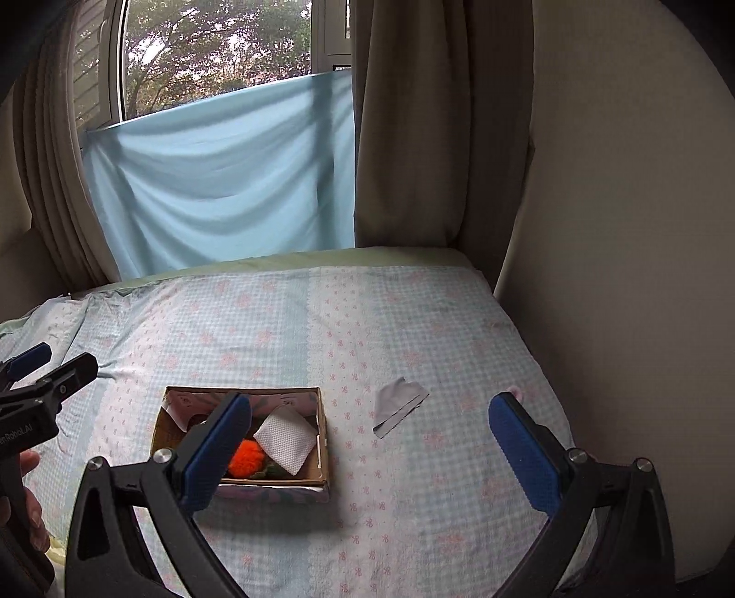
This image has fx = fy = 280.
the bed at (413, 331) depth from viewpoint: 660 millimetres
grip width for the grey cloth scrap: 75 millimetres
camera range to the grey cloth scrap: 516 millimetres
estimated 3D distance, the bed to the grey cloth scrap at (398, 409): 206 millimetres
